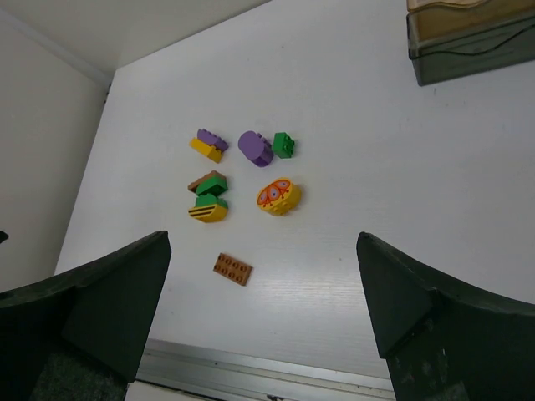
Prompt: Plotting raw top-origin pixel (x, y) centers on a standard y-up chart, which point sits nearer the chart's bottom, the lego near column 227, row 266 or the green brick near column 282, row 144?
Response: The green brick

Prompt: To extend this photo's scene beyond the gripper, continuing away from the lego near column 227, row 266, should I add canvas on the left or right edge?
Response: Right

